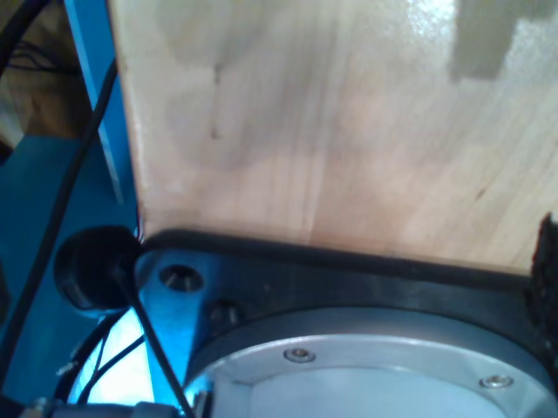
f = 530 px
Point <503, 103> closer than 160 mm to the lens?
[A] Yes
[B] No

[A]

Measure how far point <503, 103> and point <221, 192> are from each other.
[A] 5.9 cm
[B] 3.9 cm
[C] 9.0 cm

[A]

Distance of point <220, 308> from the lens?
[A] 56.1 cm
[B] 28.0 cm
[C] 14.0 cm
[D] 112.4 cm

[C]

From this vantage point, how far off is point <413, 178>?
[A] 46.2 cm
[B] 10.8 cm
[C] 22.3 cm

[B]

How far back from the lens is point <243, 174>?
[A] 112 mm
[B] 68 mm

[A]

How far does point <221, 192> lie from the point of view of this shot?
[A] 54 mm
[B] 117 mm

[B]

